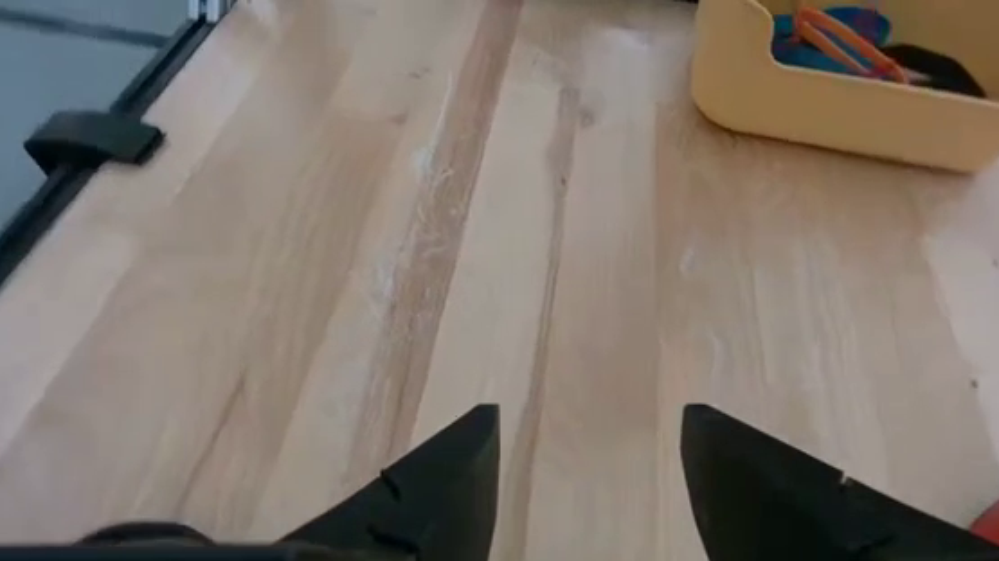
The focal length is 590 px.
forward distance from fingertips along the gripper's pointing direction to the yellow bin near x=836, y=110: 23 cm
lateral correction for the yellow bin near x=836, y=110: right
